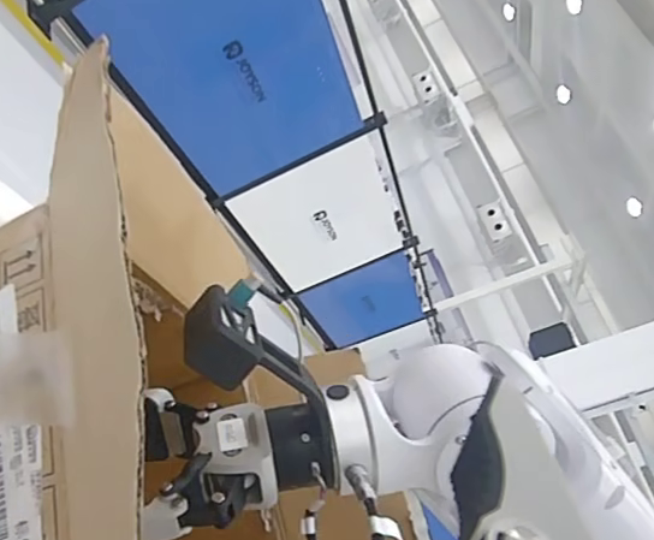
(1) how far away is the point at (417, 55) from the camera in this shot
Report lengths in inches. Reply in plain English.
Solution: The camera sees the point at (417, 55) at a depth of 265.5 inches.
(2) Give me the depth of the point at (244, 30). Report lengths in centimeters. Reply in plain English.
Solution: The depth of the point at (244, 30) is 259.5 centimeters.
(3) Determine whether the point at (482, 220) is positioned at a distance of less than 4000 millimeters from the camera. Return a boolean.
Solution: false
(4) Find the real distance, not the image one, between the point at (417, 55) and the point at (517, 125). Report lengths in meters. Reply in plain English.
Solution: The Euclidean distance from the point at (417, 55) to the point at (517, 125) measures 1.407 meters.
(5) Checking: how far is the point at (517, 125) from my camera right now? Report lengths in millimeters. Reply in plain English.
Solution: The point at (517, 125) lies at roughly 7201 millimeters from the camera.
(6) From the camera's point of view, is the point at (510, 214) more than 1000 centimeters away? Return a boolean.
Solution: false
